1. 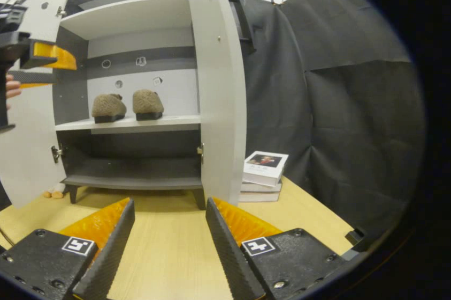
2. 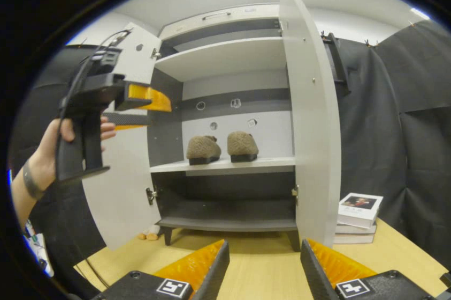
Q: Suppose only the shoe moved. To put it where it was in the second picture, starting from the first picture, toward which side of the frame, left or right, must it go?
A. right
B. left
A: A. right
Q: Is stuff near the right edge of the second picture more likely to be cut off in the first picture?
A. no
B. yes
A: A. no
